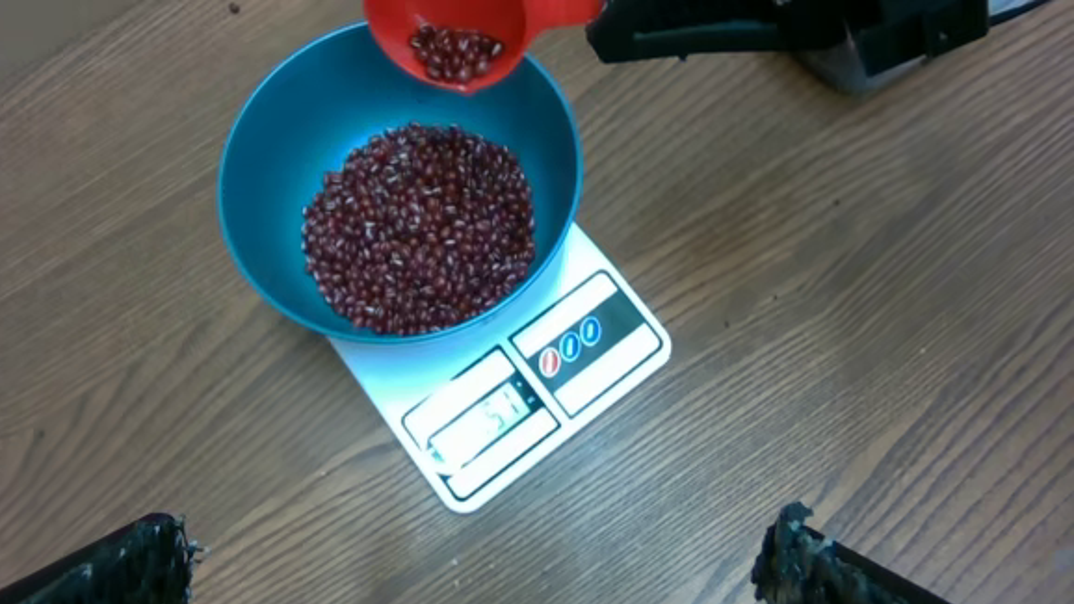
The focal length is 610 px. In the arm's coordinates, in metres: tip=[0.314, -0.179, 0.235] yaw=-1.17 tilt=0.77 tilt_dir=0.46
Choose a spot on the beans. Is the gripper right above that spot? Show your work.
Beans: pixel (420, 229)
Spot straight below the gripper: (504, 537)
Error right in the image: about -0.042 m
Error up in the image: about 0.152 m
Image right, in the arm's axes = (cos(yaw), sin(yaw)) = (cos(-1.17), sin(-1.17)) = (0.390, -0.921)
Image up, in the arm's axes = (-sin(yaw), cos(yaw)) = (0.921, 0.390)
Move = error right * image right + error up * image up = -0.042 * (0.390, -0.921) + 0.152 * (0.921, 0.390) = (0.124, 0.098) m
Target = tip + move = (0.314, -0.179) + (0.124, 0.098) = (0.438, -0.081) m
Length of the move = sqrt(0.124^2 + 0.098^2) = 0.158 m
Lined up (within 0.02 m)? 0.158 >= 0.02, so no
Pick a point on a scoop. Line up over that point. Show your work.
Scoop: pixel (452, 43)
Spot straight below the gripper: (504, 537)
Error right in the image: about -0.017 m
Error up in the image: about 0.186 m
Image right, in the arm's axes = (cos(yaw), sin(yaw)) = (cos(-1.17), sin(-1.17)) = (0.390, -0.921)
Image up, in the arm's axes = (-sin(yaw), cos(yaw)) = (0.921, 0.390)
Move = error right * image right + error up * image up = -0.017 * (0.390, -0.921) + 0.186 * (0.921, 0.390) = (0.165, 0.088) m
Target = tip + move = (0.314, -0.179) + (0.165, 0.088) = (0.479, -0.091) m
Length of the move = sqrt(0.165^2 + 0.088^2) = 0.187 m
Lined up already (within 0.02 m)? 0.187 >= 0.02, so no
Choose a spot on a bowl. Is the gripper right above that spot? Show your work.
Bowl: pixel (259, 186)
Spot straight below the gripper: (504, 537)
Error right in the image: about -0.120 m
Error up in the image: about 0.167 m
Image right, in the arm's axes = (cos(yaw), sin(yaw)) = (cos(-1.17), sin(-1.17)) = (0.390, -0.921)
Image up, in the arm's axes = (-sin(yaw), cos(yaw)) = (0.921, 0.390)
Move = error right * image right + error up * image up = -0.120 * (0.390, -0.921) + 0.167 * (0.921, 0.390) = (0.107, 0.176) m
Target = tip + move = (0.314, -0.179) + (0.107, 0.176) = (0.421, -0.003) m
Length of the move = sqrt(0.107^2 + 0.176^2) = 0.206 m
Lined up (within 0.02 m)? 0.206 >= 0.02, so no
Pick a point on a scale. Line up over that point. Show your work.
Scale: pixel (582, 363)
Spot straight below the gripper: (504, 537)
Error right in the image: about 0.044 m
Error up in the image: about 0.091 m
Image right, in the arm's axes = (cos(yaw), sin(yaw)) = (cos(-1.17), sin(-1.17)) = (0.390, -0.921)
Image up, in the arm's axes = (-sin(yaw), cos(yaw)) = (0.921, 0.390)
Move = error right * image right + error up * image up = 0.044 * (0.390, -0.921) + 0.091 * (0.921, 0.390) = (0.101, -0.005) m
Target = tip + move = (0.314, -0.179) + (0.101, -0.005) = (0.415, -0.184) m
Length of the move = sqrt(0.101^2 + (-0.005)^2) = 0.101 m
Lined up already (within 0.02 m)? 0.101 >= 0.02, so no
